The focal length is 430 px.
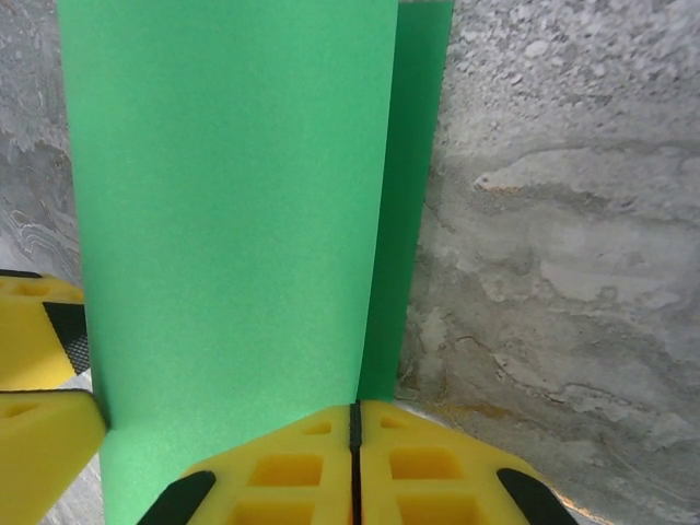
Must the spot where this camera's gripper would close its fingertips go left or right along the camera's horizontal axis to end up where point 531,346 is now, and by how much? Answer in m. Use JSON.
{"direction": "right", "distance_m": 0.034}

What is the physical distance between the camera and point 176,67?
86mm

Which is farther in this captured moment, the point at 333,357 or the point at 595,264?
the point at 333,357

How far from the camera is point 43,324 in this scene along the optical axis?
0.451 ft

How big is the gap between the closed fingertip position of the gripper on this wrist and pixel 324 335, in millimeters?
21

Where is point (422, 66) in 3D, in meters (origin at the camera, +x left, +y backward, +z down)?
(-0.014, -0.081, -0.038)

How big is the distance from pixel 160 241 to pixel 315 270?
3.6 centimetres

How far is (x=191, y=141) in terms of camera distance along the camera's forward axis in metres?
0.090

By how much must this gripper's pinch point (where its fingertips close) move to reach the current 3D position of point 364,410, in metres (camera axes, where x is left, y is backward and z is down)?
(-0.002, 0.009, -0.006)

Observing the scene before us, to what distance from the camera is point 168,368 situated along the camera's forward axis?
104mm

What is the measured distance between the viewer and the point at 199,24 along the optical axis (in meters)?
0.084

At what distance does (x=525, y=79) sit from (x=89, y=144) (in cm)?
9.2

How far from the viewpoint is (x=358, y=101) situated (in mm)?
82

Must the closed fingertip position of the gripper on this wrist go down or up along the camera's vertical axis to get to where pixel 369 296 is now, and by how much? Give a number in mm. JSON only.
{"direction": "up", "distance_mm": 28}

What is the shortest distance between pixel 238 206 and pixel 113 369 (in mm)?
56

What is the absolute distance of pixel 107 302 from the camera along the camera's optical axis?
0.103 m

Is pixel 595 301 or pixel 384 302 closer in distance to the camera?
pixel 595 301

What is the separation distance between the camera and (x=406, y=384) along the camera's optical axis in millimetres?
100

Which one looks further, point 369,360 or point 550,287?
point 369,360

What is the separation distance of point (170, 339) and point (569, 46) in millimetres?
101

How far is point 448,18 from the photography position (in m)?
0.077

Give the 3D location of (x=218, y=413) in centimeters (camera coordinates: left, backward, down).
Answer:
(3.3, -10.5, 3.7)

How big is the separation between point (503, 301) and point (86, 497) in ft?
0.805

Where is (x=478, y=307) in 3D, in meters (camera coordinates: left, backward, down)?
(-0.026, -0.087, 0.009)

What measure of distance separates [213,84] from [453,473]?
0.085 metres
